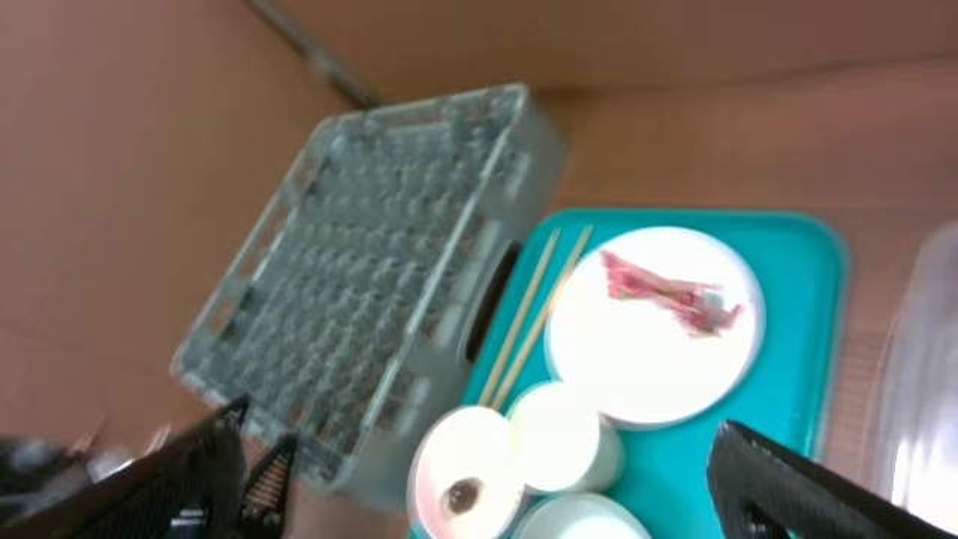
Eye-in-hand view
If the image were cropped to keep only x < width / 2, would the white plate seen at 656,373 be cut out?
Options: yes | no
yes

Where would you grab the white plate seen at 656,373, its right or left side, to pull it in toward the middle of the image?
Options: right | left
left

